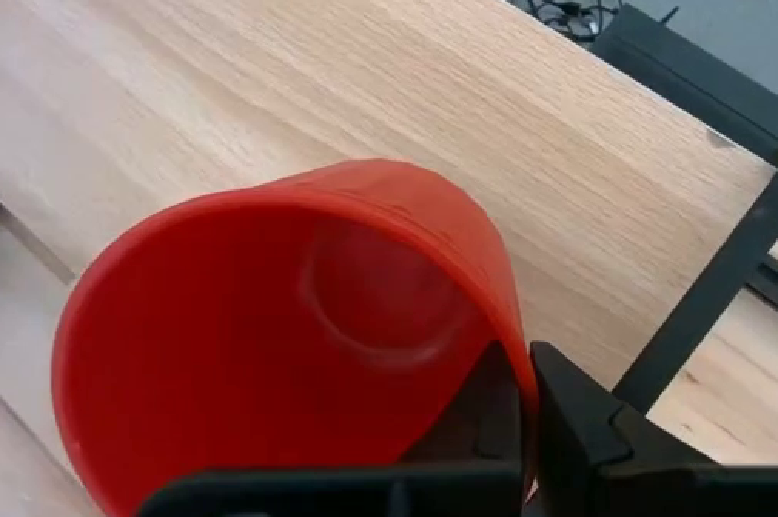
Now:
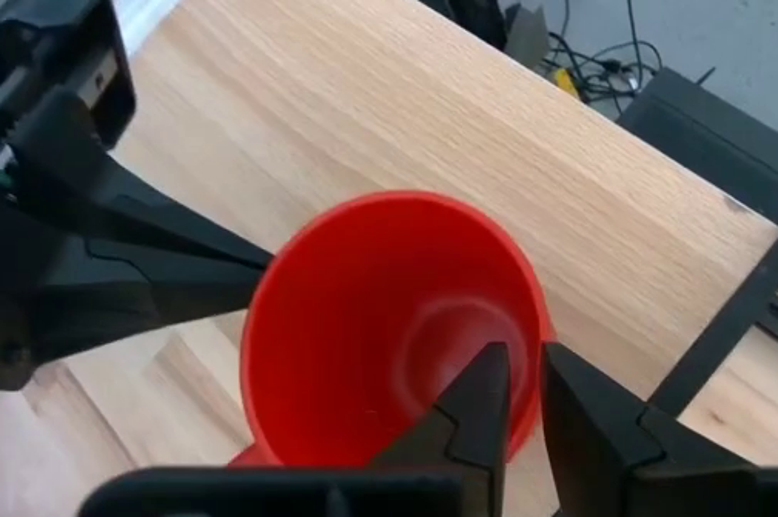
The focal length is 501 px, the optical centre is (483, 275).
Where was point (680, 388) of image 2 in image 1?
[659, 361]
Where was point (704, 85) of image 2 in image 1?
[669, 24]
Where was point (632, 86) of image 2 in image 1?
[592, 31]
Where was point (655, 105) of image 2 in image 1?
[617, 47]
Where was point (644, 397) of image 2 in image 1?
[617, 368]
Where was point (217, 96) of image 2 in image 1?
[89, 22]
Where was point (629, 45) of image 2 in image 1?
out of view
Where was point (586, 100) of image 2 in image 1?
hidden
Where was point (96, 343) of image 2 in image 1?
moved
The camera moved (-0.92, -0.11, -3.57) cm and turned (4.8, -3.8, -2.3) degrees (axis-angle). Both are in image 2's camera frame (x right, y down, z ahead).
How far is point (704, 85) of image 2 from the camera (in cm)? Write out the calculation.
In image 1: (669, 24)
Lens distortion: small
With the camera's turn undone = (669, 24) rotated by (-4.8, 3.8, 2.3) degrees = (709, 77)
Shift in y = 77 - 85 = -8 px, too small to triangulate
Estimated depth: about 128.9 cm
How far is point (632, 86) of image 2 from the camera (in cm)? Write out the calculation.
In image 1: (592, 31)
Lens distortion: small
With the camera's turn undone = (592, 31) rotated by (-4.8, 3.8, 2.3) degrees = (632, 82)
Shift in y = 82 - 86 = -4 px, too small to triangulate
Estimated depth: about 131.5 cm
